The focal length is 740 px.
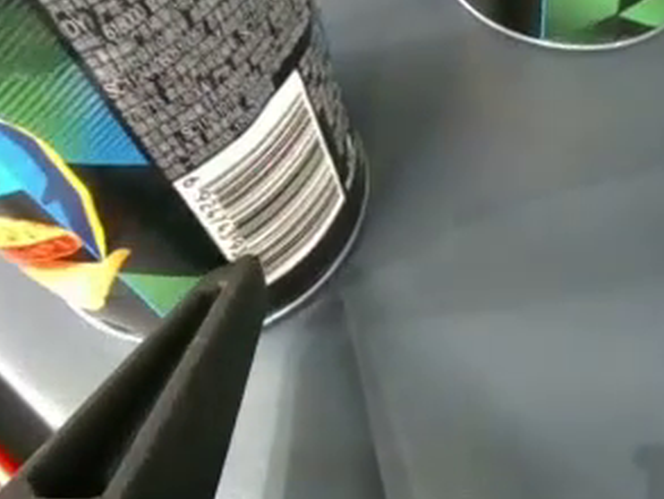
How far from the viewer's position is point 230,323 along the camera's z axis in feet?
0.368

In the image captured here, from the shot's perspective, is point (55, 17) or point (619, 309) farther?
point (619, 309)

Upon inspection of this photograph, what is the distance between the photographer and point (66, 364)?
0.491ft

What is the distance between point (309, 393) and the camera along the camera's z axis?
0.136 metres

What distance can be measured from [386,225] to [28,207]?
6.8cm

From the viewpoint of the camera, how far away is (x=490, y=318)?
0.136m

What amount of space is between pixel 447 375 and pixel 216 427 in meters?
0.045

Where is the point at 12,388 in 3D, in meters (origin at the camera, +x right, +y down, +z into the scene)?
(-0.058, 0.027, 0.151)

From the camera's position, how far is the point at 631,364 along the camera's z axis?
12.7cm

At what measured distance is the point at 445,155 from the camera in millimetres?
155

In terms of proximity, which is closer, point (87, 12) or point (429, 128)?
point (87, 12)

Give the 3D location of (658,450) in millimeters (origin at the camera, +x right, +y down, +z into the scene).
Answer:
(56, 35, 118)

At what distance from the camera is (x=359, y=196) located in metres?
0.146

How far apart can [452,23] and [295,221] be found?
7.4 cm

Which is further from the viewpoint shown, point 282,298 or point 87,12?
point 282,298

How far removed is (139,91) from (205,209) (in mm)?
23

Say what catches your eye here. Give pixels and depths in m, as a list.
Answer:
- can [207,105]: 0.098 m

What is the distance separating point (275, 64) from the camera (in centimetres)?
10.3
